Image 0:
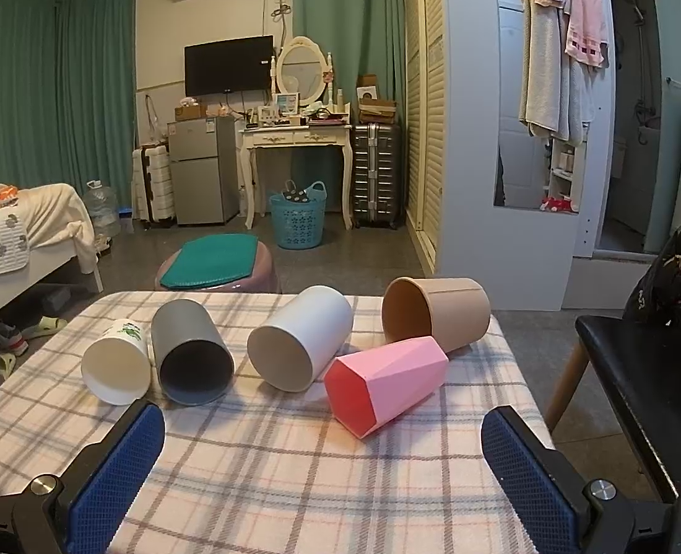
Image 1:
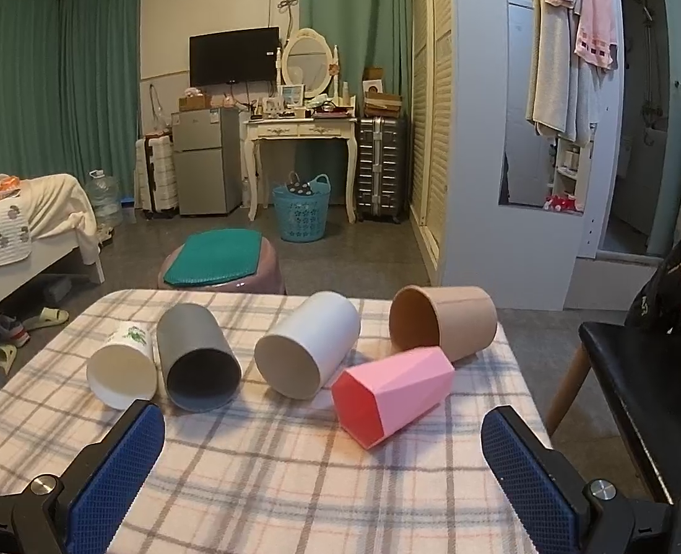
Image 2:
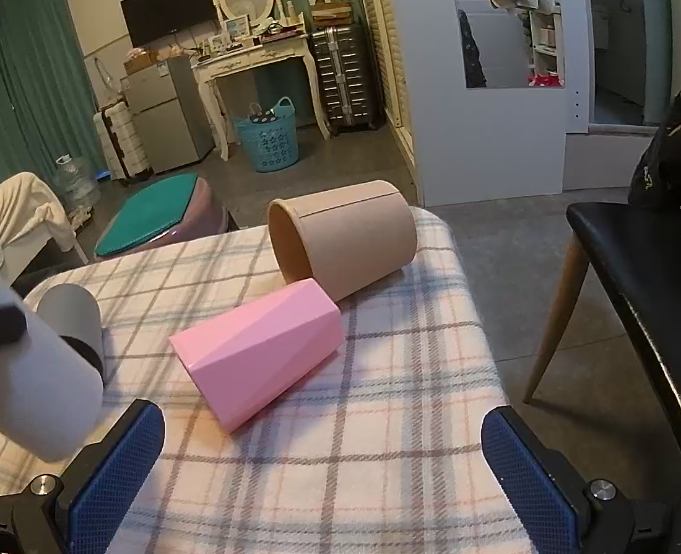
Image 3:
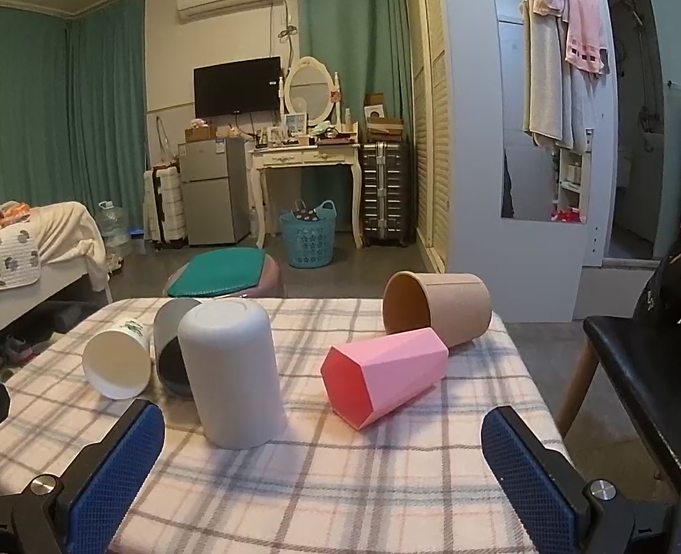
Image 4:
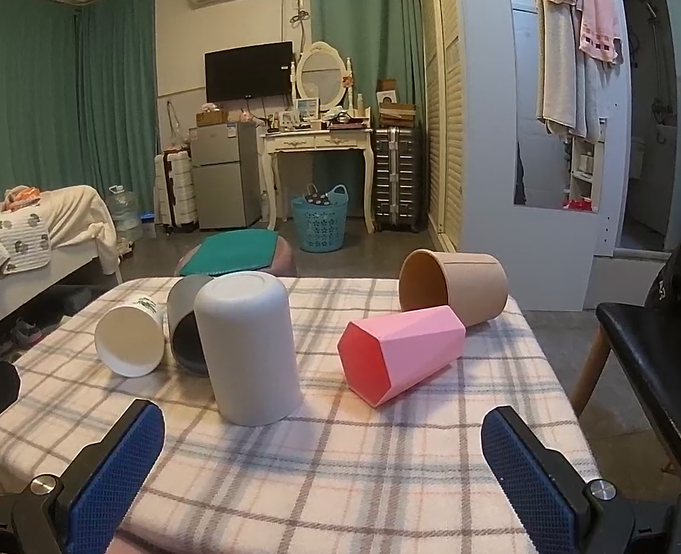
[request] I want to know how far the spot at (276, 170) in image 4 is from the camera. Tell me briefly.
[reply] Estimated at 107.0 inches.
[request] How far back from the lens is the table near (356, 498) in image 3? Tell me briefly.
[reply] About 8.6 inches from the camera.
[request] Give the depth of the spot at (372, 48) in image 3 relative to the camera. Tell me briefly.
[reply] 97.9 inches from the camera.
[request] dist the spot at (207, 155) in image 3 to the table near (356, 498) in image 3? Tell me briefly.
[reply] roughly 107.5 inches
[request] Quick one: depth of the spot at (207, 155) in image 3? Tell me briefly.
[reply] Depth: 100.5 inches.
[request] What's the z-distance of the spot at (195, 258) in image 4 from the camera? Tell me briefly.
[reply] The spot at (195, 258) in image 4 sits about 30.5 inches away.
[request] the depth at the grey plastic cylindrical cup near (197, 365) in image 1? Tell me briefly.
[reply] Approximately 14.1 inches.
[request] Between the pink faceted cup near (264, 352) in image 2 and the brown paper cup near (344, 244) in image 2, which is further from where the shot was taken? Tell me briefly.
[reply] It's the brown paper cup.
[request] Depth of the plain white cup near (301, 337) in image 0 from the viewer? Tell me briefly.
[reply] I'd estimate 12.6 inches.
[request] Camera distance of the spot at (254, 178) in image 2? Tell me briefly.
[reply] Close to 79.6 inches.
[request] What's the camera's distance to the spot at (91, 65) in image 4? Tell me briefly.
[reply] About 107.2 inches from the camera.
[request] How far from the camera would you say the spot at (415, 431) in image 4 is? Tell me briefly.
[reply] Its depth is about 10.1 inches.
